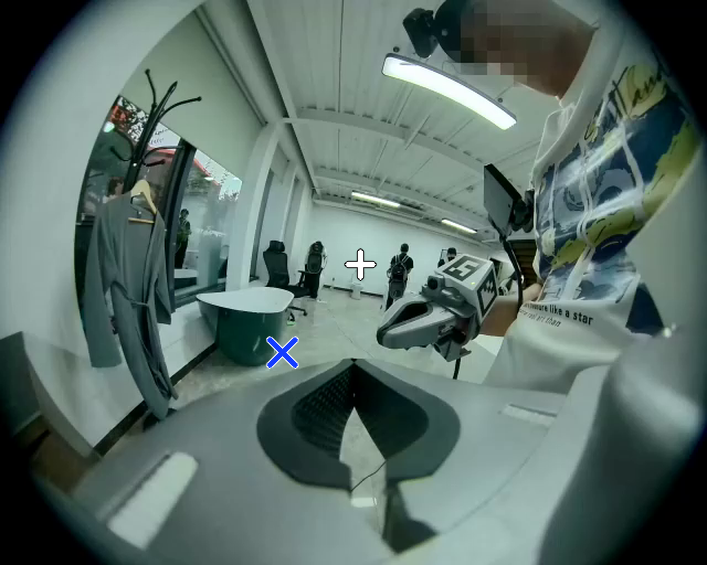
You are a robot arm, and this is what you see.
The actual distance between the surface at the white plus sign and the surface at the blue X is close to 344 cm.
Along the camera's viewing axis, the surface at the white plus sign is 466 cm out.
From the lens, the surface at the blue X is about 159 cm away.
